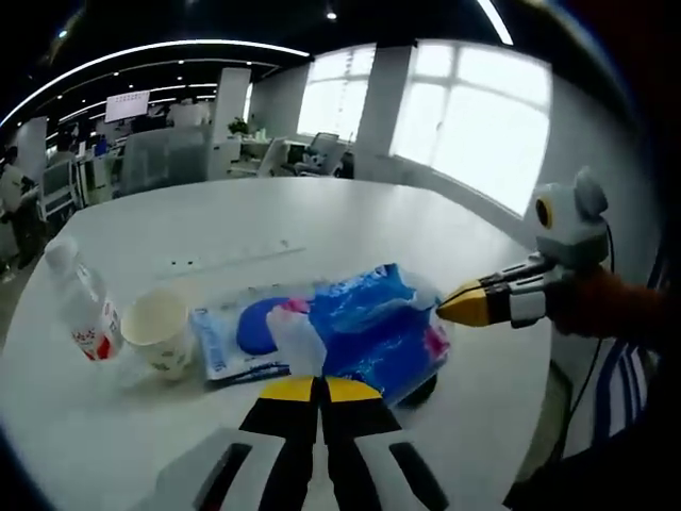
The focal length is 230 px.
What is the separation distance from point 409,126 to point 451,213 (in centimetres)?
208.7

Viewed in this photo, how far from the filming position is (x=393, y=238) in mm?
551

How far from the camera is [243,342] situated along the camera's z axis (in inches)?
9.42

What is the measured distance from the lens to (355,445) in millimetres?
54

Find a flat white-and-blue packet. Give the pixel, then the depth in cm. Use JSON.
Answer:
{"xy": [239, 334], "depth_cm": 24.6}

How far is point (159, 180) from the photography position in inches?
28.35

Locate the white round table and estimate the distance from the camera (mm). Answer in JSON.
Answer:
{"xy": [319, 213], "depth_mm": 607}

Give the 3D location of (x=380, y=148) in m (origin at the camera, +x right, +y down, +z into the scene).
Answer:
(0.654, -1.586, 2.628)

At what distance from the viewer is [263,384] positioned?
0.217 metres

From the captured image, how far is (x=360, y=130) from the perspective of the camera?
110.32 inches

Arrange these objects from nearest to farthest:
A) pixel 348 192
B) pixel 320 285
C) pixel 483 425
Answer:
pixel 483 425 < pixel 320 285 < pixel 348 192

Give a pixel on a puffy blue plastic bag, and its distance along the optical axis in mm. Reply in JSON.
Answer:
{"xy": [367, 319], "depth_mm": 131}

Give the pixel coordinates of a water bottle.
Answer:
(85, 310)

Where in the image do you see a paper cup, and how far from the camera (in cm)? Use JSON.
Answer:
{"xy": [160, 330], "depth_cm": 15.9}

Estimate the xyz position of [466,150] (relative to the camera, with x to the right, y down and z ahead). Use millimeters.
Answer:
(1405, -1219, 1781)

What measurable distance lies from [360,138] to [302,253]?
3.079 m

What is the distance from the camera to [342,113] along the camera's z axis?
299.9 cm

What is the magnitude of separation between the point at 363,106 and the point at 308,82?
71.25 inches

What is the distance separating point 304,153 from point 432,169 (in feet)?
5.102

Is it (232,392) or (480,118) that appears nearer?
(232,392)

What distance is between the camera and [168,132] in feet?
2.175

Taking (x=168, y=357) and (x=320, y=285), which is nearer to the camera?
(x=168, y=357)
